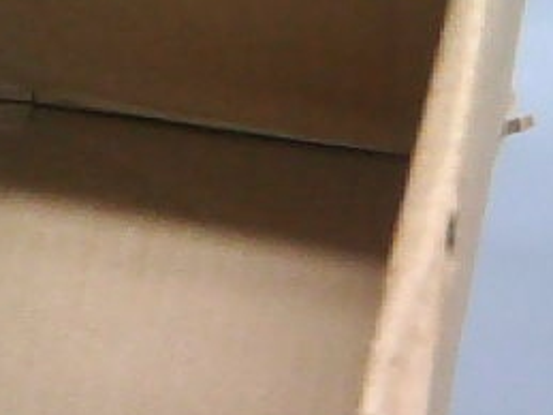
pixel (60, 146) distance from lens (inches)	14
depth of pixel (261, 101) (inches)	13
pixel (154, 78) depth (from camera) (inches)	13
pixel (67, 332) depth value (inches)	13
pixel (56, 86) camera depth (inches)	14
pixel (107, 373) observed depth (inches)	12
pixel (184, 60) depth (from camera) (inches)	12
